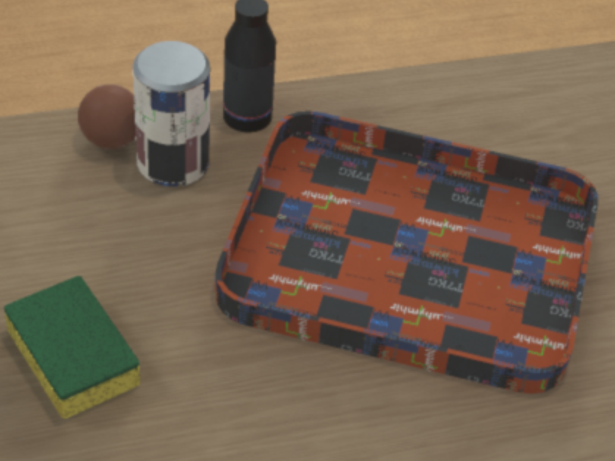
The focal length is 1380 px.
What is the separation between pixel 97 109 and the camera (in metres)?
1.242

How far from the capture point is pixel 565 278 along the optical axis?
1.204 metres

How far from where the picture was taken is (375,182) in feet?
4.168

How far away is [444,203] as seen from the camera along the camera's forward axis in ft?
4.126

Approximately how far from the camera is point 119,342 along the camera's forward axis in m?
1.091

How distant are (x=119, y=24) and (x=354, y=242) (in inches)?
66.06

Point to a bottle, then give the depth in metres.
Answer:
[248, 66], 1.251 metres

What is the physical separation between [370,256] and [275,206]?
0.333 ft

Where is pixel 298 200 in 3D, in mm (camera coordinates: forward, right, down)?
(1249, -8, -27)

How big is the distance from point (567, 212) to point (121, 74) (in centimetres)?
157.0

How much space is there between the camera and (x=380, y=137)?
1.290 m

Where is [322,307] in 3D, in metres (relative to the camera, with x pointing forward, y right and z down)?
(1.164, 0.012, 0.065)

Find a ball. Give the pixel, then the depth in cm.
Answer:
(107,116), 124.1 cm

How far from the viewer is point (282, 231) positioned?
4.008 feet

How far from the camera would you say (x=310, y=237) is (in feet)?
3.999

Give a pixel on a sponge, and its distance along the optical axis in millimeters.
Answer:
(72, 345), 1086 millimeters
